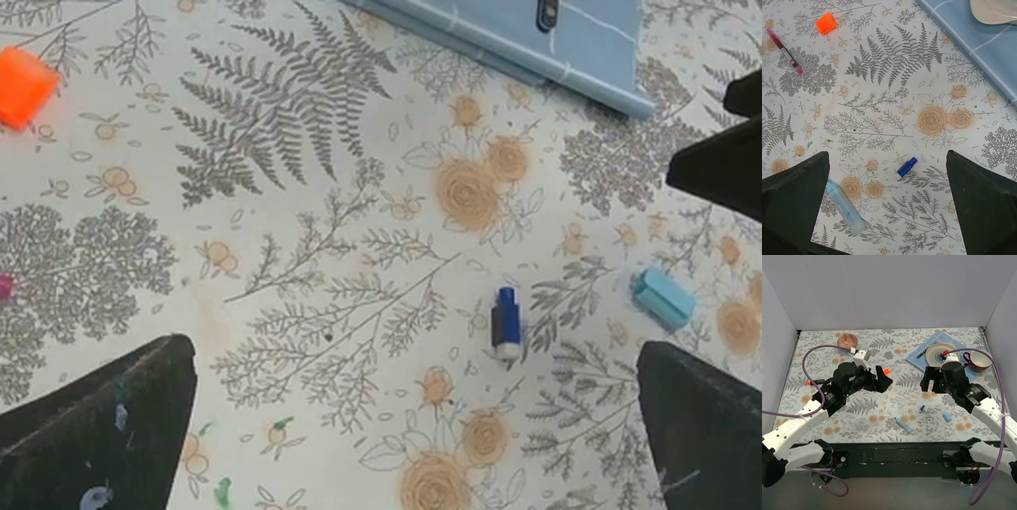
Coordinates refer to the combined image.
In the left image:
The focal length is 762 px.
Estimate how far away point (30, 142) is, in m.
0.350
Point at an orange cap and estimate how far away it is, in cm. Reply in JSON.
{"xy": [14, 86], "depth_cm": 34.2}
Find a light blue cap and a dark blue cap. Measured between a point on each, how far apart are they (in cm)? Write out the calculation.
Light blue cap: pixel (662, 299), depth ≈ 47.6 cm
Dark blue cap: pixel (507, 323), depth ≈ 42.4 cm
Gap in the image plane ≈ 10.4 cm
Depth gap = 47.6 − 42.4 = 5.2 cm
Distance = √(gap in the image plane² + depth gap²) = √(10.4² + 5.2²) = 11.6 cm
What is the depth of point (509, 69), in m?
0.487
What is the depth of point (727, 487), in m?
0.107
